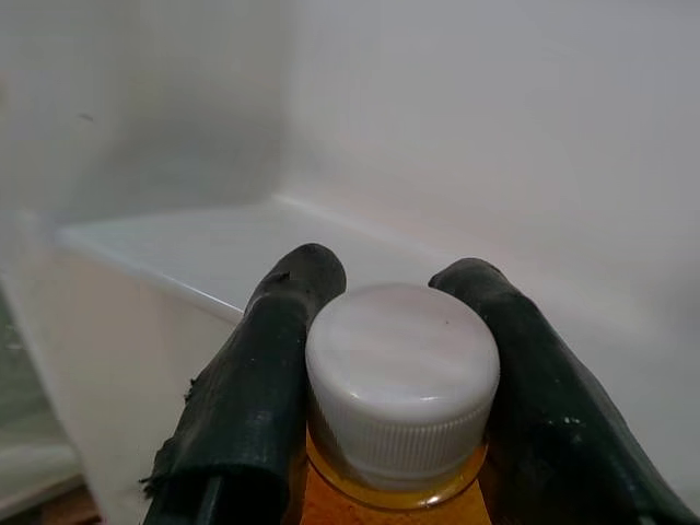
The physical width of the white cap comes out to one inch.
